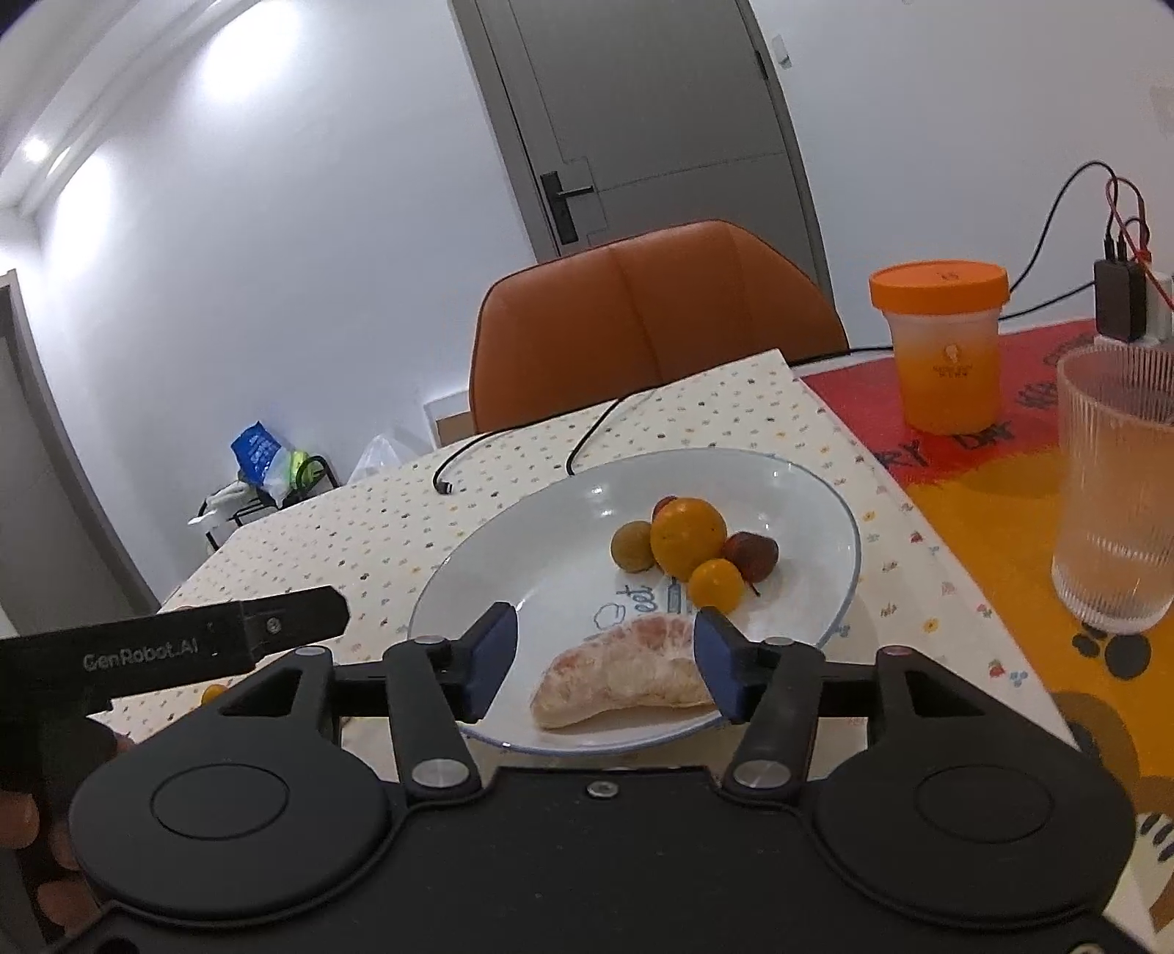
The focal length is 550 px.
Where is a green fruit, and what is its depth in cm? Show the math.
Position in the image: (633, 545)
Edges: (628, 522), (635, 573)
Apparent size = √((635 − 628)² + (573 − 522)²) = 51 px
Real size ≈ 2.6 cm
Depth = focal length × real size ÷ apparent size = 550 × 2.6 ÷ 51 = 28.0 cm
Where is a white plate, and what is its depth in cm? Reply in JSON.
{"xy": [514, 580], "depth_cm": 29.2}
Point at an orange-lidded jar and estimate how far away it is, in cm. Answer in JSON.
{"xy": [943, 353], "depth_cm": 29.2}
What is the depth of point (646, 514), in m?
0.311
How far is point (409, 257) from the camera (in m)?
1.578
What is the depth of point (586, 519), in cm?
31.6
